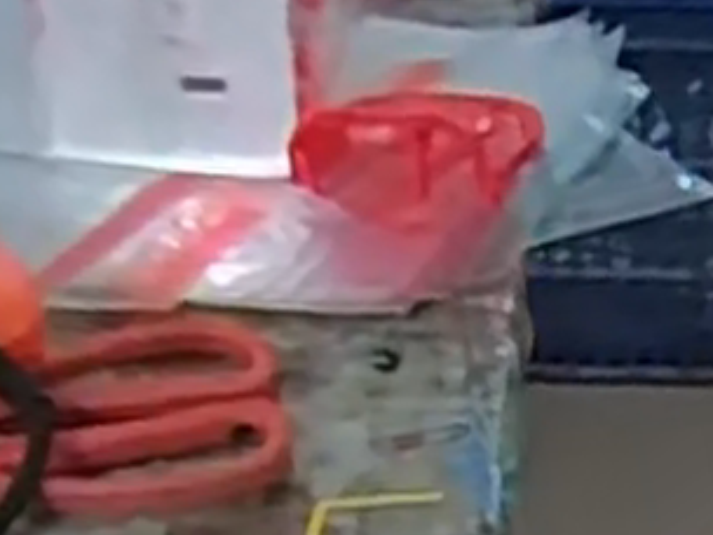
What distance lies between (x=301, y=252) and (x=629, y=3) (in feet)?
4.248

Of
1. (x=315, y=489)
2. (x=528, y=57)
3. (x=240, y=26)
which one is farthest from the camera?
(x=528, y=57)

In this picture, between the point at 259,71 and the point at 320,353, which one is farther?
the point at 259,71

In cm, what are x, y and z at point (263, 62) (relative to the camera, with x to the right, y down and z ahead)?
(-3.1, -7.0, 64.2)

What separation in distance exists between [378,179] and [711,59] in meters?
1.285

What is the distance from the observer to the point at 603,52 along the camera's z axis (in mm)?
772

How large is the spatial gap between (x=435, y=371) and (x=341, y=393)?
0.029 m

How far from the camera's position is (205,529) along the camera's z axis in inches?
19.16

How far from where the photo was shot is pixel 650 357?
1.898 meters

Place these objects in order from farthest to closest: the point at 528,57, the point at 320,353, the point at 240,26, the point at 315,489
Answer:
the point at 528,57, the point at 240,26, the point at 320,353, the point at 315,489

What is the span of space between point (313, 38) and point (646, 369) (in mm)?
1270

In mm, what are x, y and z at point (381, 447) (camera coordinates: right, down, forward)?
(7, 50, 521)

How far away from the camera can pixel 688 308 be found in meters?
1.885

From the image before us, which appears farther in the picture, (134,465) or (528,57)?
(528,57)

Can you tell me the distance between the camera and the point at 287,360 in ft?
1.857

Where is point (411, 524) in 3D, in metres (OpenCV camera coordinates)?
(0.014, 0.067, 0.485)

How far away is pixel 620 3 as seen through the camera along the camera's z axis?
1.882m

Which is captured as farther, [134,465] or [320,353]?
[320,353]

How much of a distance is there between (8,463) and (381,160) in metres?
0.189

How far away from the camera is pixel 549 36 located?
771mm

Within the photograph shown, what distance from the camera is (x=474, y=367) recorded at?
1.850 ft

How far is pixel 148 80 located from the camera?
0.655m

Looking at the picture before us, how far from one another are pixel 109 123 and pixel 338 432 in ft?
0.623
